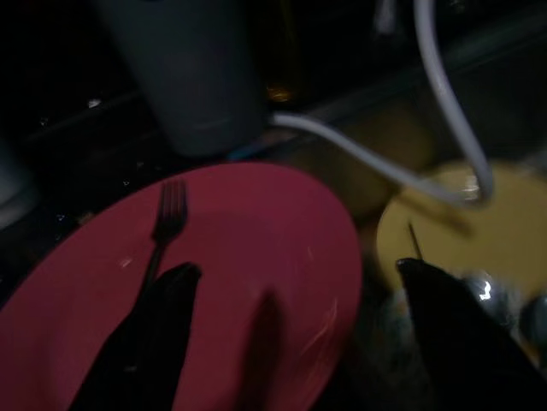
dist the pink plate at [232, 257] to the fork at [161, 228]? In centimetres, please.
6.1 cm

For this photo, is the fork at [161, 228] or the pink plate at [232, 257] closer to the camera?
The pink plate

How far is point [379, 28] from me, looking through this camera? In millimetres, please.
415 mm

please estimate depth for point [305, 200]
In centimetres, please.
20.1 cm

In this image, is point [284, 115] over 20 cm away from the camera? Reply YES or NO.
YES

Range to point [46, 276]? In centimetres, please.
20.8 cm

